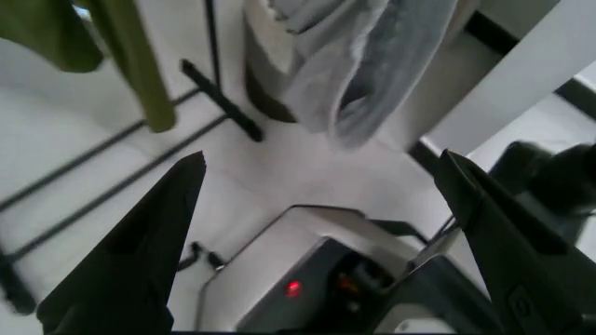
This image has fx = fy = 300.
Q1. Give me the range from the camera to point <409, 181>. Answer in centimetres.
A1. ~101.5 cm

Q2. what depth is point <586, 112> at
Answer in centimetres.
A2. ~132.6 cm

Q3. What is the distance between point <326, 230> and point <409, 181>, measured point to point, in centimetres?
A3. ~50.7 cm

